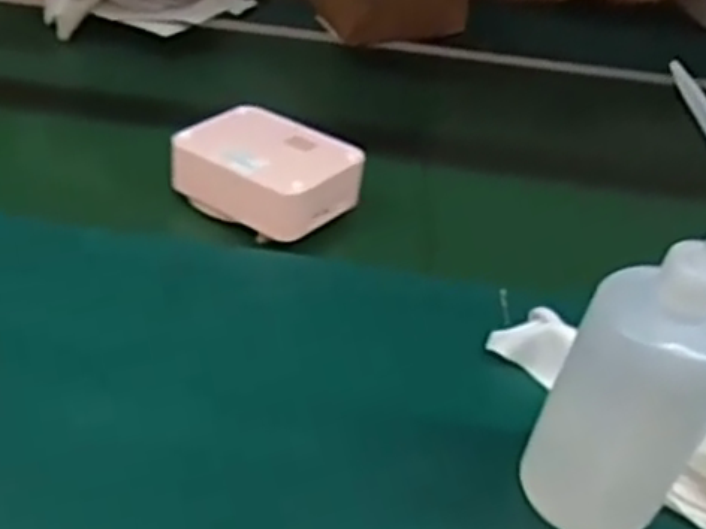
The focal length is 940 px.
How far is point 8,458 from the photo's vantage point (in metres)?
0.53

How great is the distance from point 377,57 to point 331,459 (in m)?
0.62

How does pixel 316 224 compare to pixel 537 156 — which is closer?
pixel 316 224

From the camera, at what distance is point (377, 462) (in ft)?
1.82

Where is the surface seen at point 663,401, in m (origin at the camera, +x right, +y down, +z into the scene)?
(0.147, 0.067, 0.471)

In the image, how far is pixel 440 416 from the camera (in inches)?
23.07

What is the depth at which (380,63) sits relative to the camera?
3.518ft

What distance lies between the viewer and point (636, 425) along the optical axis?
1.580 ft

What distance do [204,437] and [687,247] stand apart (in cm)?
27.7

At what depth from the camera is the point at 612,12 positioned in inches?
45.12

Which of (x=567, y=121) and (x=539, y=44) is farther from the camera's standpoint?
(x=539, y=44)

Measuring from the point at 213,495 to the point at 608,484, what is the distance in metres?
0.21

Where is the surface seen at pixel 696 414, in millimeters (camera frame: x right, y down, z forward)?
(166, 75, 482)

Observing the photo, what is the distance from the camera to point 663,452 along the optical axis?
49.9 cm

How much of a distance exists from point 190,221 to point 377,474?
0.28 meters

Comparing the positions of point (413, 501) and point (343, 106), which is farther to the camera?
point (343, 106)

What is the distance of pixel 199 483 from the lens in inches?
20.48

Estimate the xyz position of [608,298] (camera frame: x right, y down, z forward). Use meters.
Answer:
(0.121, 0.018, 0.476)

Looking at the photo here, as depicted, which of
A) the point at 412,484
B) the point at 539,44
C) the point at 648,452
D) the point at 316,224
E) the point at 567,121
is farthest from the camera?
the point at 539,44

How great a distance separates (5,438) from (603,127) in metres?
0.68

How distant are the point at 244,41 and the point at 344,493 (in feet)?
2.07

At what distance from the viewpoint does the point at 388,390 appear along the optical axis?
59.3 cm

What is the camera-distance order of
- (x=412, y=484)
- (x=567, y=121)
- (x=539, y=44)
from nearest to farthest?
(x=412, y=484) → (x=567, y=121) → (x=539, y=44)
